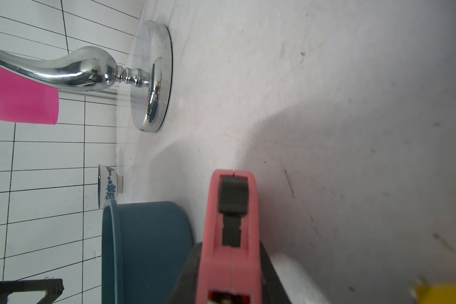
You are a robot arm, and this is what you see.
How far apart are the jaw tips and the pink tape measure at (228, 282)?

Roughly 3.3 centimetres

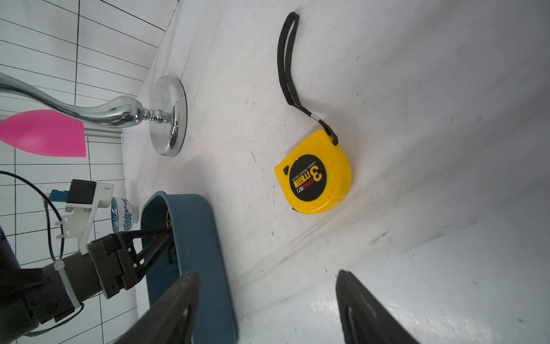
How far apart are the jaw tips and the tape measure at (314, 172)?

Roughly 8.2 centimetres

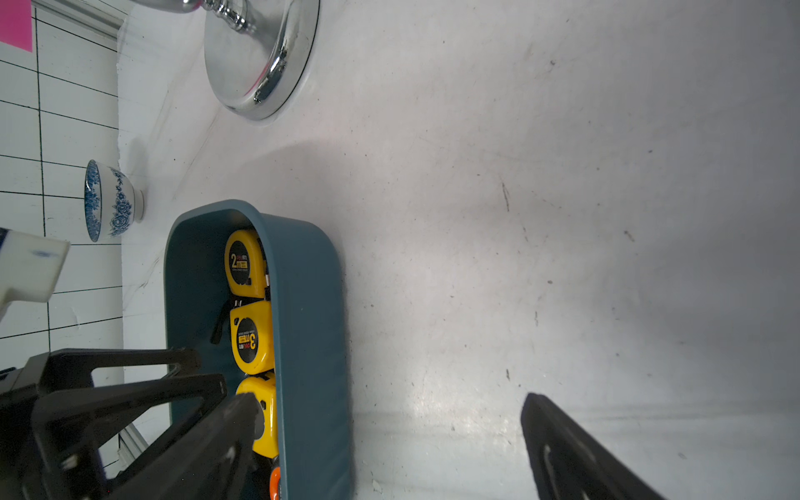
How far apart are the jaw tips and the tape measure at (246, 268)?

Roughly 19.1 centimetres

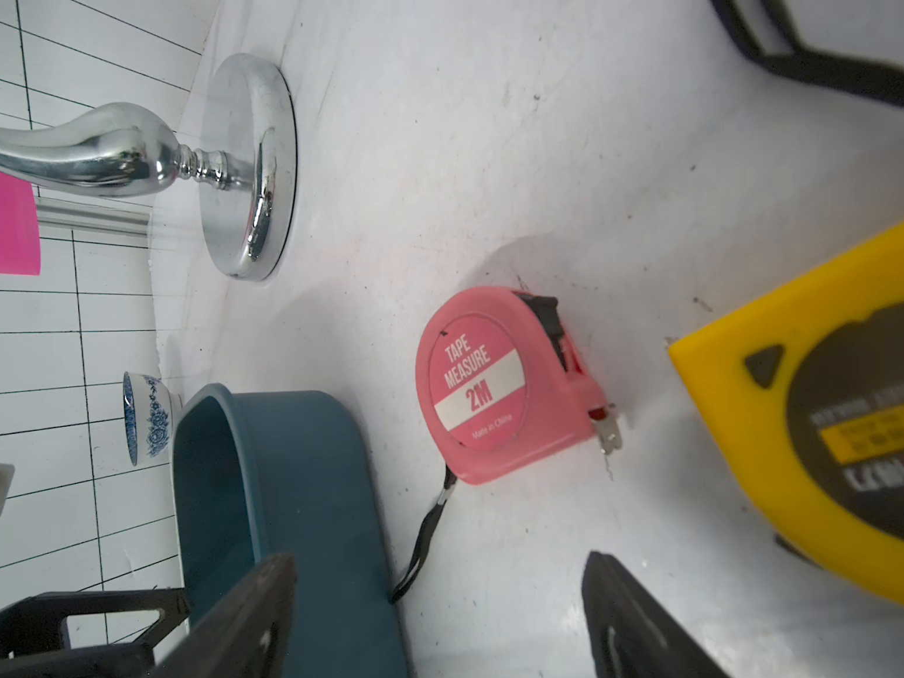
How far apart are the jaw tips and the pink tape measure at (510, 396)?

Roughly 4.9 centimetres

